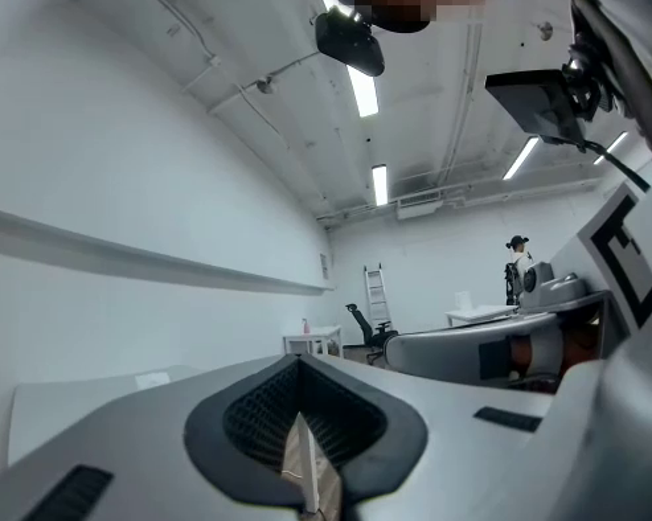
**Question:** Is the point at (269, 134) further back in the scene than the point at (373, 173)? Write 1 for yes and 0 for no.
**Answer:** 0

**Question:** Is the point at (419, 306) further back in the scene than the point at (165, 286)? Write 1 for yes and 0 for no.
**Answer:** 1

**Question:** Where along the depth axis is the point at (373, 296), counting from the camera, in centimeters?
**Answer:** 478 centimeters

